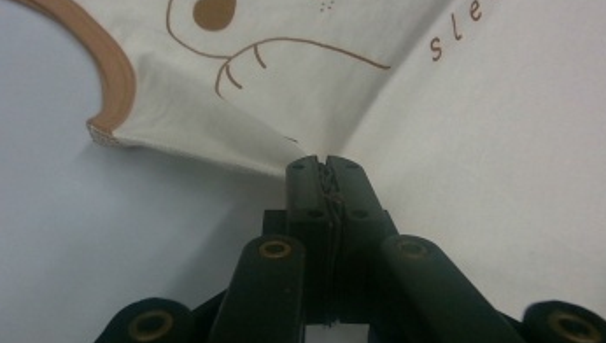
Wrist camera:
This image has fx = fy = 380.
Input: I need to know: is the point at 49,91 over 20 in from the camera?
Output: no
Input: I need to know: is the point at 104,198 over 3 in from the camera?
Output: yes
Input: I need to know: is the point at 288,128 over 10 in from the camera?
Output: no
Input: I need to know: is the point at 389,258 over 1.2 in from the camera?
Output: yes
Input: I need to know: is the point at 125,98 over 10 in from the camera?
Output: no
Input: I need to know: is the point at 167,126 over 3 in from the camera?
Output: yes
